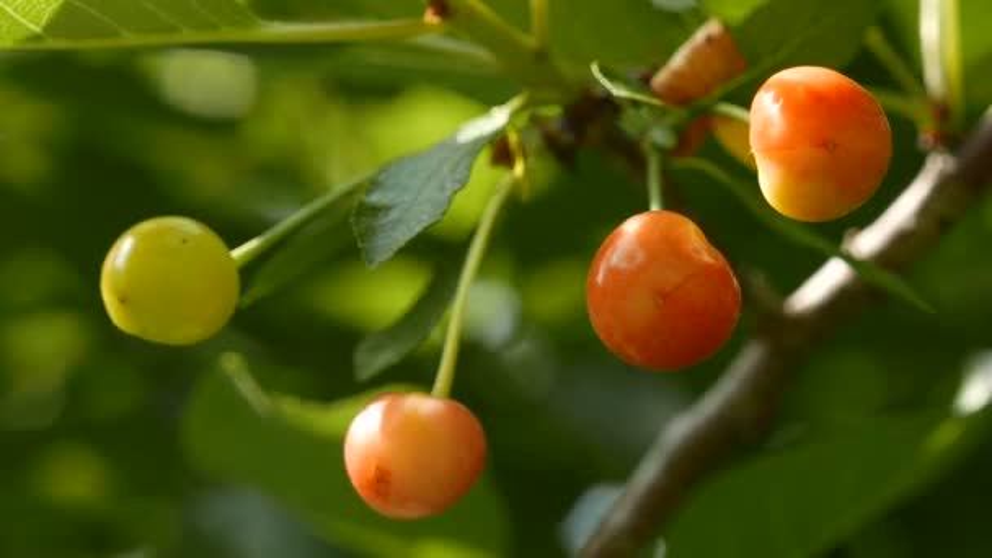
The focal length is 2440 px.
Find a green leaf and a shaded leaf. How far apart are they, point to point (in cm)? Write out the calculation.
Green leaf: pixel (810, 237), depth ≈ 31.0 cm
Shaded leaf: pixel (421, 186), depth ≈ 30.6 cm
Gap in the image plane ≈ 5.0 cm
Depth gap = 31.0 − 30.6 = 0.4 cm
Straight-line distance = √(gap in the image plane² + depth gap²) = √(5.0² + 0.4²) = 5.0 cm
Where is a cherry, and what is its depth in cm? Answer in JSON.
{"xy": [661, 292], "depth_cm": 28.2}
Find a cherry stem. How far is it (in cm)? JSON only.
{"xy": [465, 286], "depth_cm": 32.2}
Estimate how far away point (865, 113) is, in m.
0.282
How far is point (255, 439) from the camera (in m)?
0.401
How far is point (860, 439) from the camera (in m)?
0.368
